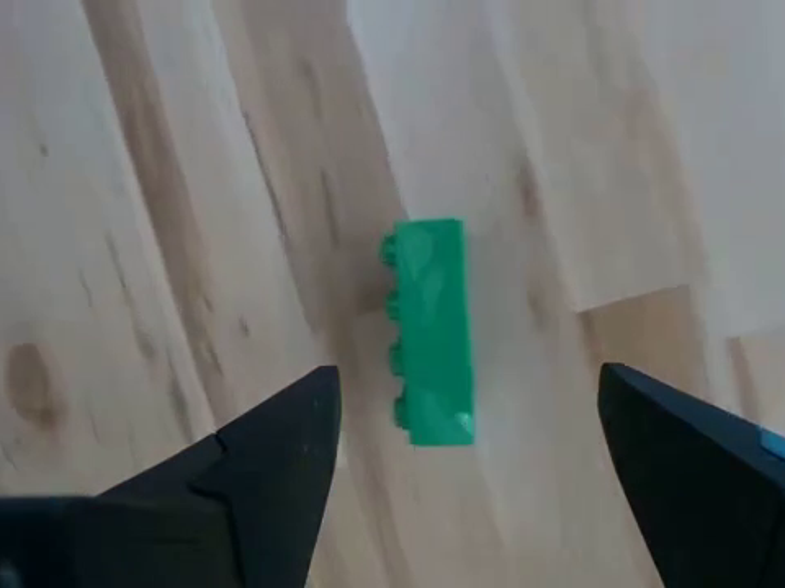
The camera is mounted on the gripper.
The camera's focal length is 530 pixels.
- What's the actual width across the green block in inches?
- About 0.7 in, judging by the image.
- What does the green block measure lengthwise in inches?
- Around 2.5 in, longest side.
